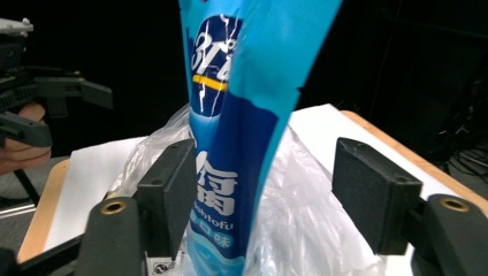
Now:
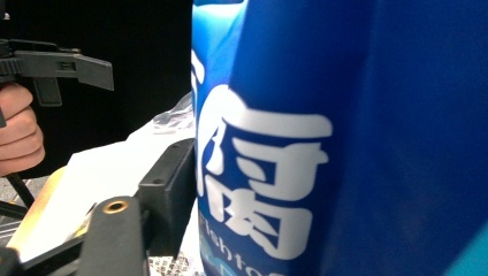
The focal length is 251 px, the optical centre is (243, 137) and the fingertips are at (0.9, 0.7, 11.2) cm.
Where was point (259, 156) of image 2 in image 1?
[216, 181]
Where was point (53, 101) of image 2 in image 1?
[60, 113]
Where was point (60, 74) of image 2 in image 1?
[68, 94]
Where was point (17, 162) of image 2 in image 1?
[34, 161]
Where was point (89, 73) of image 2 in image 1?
[92, 95]
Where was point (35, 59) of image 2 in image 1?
[49, 84]
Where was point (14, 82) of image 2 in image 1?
[32, 101]
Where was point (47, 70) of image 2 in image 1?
[58, 92]
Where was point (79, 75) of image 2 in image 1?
[84, 95]
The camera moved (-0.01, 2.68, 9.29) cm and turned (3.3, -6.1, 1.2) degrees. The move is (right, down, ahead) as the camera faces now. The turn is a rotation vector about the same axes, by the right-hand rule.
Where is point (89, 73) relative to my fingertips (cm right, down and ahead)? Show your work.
Same point in image 1: (92, 95)
Lens distortion: small
Corrected for the turn = (92, 95) rotated by (-3.3, 6.1, -1.2) degrees = (127, 114)
Shift in y = 114 - 73 = 41 px
Pixels from centre = 114 - 137 = -23 px
Depth = (focal length * move down - pixels from centre * move ahead) / shift = (251 * 2.68 - (-23) * 9.29) / 41 = (672.68 - (-213.67)) / 41 = 886.35 / 41 = 21.6 cm
Right of the camera ~ -13.4 cm
Down from the camera ~ -5.6 cm
Offset = (right, down, depth) - fingertips = (-13.4, -5.6, 21.6) - (0.9, 0.7, 11.2) = (-14.3, -6.3, 10.4) cm
Between the fingers? no
